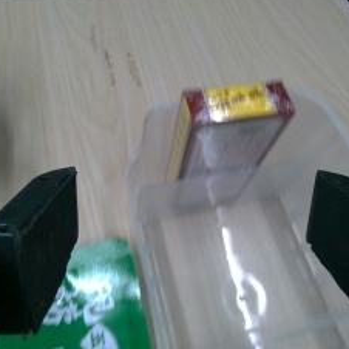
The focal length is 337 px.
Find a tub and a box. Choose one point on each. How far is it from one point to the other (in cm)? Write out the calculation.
Tub: at (243, 286), depth ≈ 25.5 cm
Box: at (230, 136), depth ≈ 19.0 cm
Difference across the image ≈ 11.1 cm
Depth difference = 25.5 - 19.0 = 6.5 cm
Straight-line distance = √(difference across the image² + depth difference²) = √(11.1² + 6.5²) = 12.9 cm
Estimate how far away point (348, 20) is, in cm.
43.3
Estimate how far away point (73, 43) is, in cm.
36.9
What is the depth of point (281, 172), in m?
0.252
